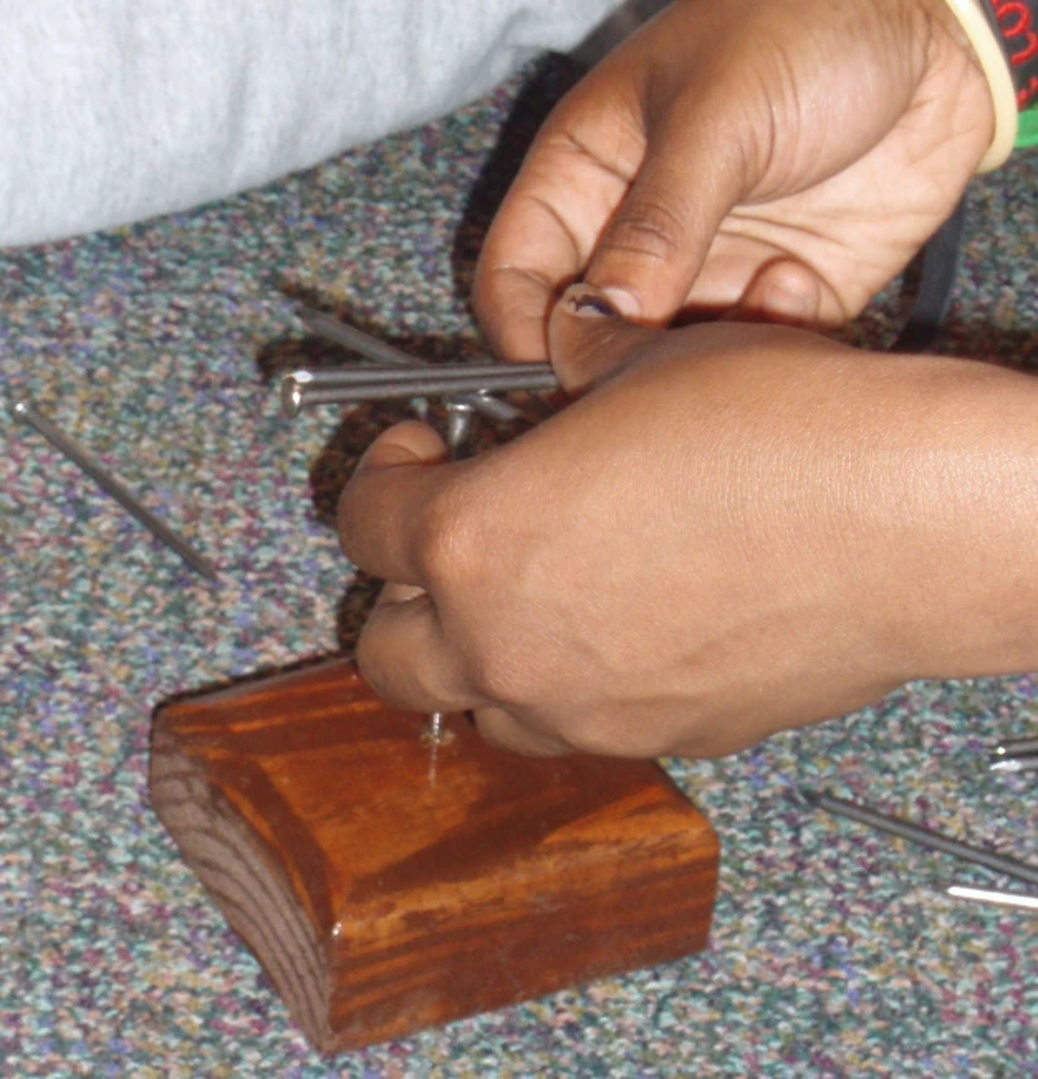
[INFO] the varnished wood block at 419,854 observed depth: 51.0 centimeters
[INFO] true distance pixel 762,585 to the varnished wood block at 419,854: 9.1 centimeters
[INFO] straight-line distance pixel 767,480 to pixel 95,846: 15.6 centimeters
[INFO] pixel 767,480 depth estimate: 45.4 centimeters
